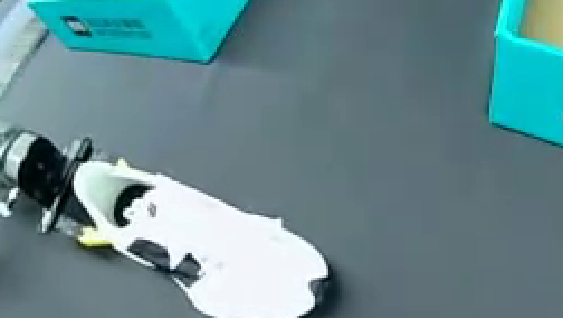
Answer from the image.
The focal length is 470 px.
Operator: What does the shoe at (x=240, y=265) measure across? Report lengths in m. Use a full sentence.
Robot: The estimated width of the shoe at (x=240, y=265) is 0.098m.
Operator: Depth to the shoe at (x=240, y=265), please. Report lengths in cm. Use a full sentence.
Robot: The shoe at (x=240, y=265) lies at roughly 44.4cm from the camera.
